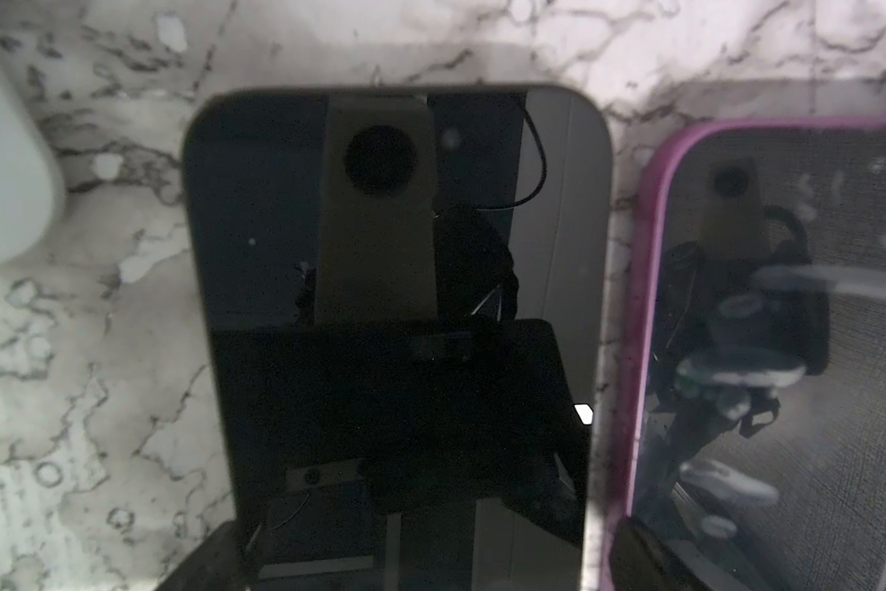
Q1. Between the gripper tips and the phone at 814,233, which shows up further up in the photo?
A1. The phone at 814,233.

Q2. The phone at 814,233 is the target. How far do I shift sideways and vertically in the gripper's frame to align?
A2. 74 millimetres right, 59 millimetres up.

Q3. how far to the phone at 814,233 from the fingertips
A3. 96 millimetres.

